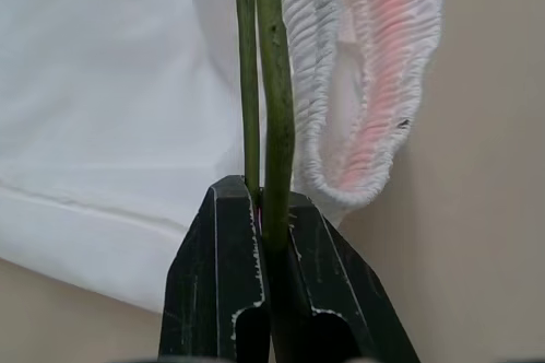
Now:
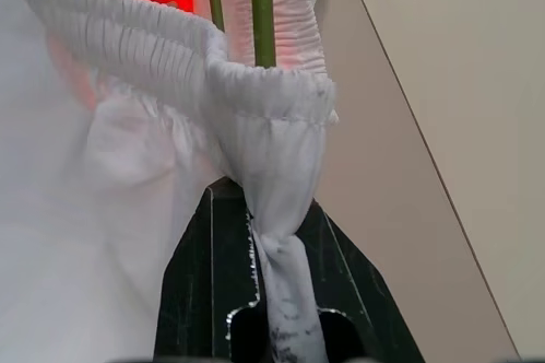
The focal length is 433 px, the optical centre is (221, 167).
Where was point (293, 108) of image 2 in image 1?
moved
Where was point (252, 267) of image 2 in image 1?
on the gripper
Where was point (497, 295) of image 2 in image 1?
out of view
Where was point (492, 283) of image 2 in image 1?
out of view
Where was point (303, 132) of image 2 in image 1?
moved
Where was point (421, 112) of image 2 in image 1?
out of view
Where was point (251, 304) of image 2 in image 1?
on the gripper
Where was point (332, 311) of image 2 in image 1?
on the gripper
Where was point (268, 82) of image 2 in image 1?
moved
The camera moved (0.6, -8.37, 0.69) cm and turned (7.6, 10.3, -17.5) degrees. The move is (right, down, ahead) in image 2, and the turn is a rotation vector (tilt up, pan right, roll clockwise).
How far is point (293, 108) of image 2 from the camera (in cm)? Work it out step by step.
In image 1: it moved, so can't triangulate
Depth ≈ 6.1 cm
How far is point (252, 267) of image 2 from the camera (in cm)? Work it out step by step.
In image 1: it moves with the camera, so can't triangulate
Depth ≈ 6.1 cm
